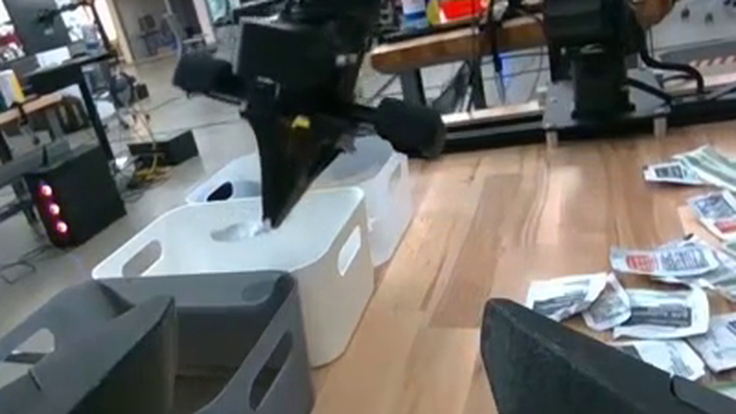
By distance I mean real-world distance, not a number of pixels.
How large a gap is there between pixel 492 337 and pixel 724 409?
0.039 metres

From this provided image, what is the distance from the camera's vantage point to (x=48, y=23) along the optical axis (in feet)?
10.982

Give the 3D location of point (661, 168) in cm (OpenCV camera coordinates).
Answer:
(27.3, -3.6, 60.0)

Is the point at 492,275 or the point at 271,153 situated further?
the point at 492,275

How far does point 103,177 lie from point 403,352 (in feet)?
11.223

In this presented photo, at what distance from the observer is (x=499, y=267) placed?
0.493m

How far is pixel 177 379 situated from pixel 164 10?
5.574m

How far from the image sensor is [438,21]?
2.020 metres

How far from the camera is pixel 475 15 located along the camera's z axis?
6.326 feet

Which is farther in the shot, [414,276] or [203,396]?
[414,276]

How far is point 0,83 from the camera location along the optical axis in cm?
323.4

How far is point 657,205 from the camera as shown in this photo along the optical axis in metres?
0.534

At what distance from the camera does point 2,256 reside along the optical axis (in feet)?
11.147

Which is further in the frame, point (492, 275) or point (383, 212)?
point (383, 212)

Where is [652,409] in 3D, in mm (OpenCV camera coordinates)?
(32, 23, 71)

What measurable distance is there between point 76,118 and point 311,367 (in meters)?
3.727

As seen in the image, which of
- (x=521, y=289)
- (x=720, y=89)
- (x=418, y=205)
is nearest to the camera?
(x=521, y=289)

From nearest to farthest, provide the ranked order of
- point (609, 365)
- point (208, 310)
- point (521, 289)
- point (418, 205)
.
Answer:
point (609, 365), point (208, 310), point (521, 289), point (418, 205)

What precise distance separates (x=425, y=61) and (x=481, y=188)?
1245mm

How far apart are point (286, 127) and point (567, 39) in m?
0.409

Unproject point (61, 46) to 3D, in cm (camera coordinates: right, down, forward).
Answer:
(-183.1, -96.2, 337.5)

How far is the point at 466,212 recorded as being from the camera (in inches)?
23.84

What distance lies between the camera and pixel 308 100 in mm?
386
